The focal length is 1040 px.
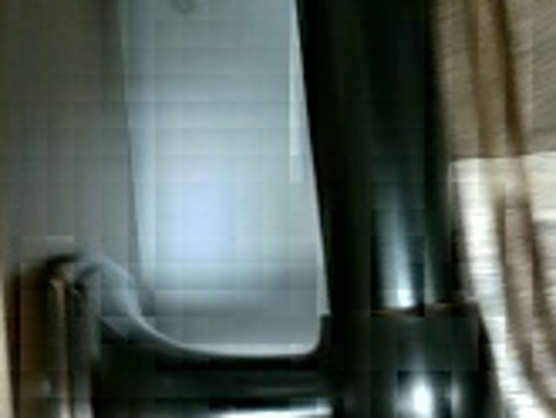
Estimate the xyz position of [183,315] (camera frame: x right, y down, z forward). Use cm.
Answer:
(-2.2, 2.4, 24.0)

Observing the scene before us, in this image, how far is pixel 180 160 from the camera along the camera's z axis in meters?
0.24

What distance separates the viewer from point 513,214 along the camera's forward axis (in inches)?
8.57

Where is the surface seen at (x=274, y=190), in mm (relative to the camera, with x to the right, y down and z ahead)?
(-1, -4, 238)

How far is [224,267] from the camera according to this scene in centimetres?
23.9

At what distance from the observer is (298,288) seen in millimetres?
238

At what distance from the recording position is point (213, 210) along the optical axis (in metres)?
0.24

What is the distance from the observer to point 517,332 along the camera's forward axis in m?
0.22

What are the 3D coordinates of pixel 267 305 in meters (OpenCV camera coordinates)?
(-0.002, 0.022, 0.238)

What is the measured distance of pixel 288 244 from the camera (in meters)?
0.24

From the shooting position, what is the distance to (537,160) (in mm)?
218

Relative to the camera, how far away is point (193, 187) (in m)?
0.24
